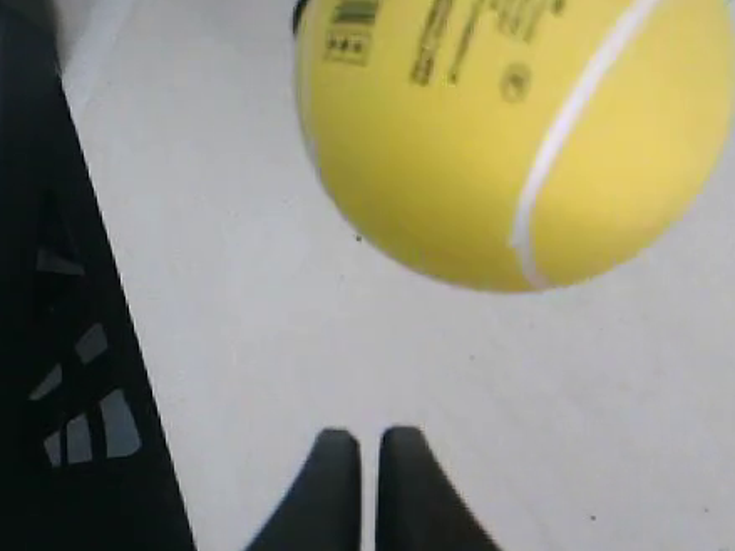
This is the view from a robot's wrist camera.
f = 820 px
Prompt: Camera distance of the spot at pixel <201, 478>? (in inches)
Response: 8.7

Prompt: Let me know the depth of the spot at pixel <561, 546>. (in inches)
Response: 6.6

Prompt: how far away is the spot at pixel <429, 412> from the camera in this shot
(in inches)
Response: 7.5

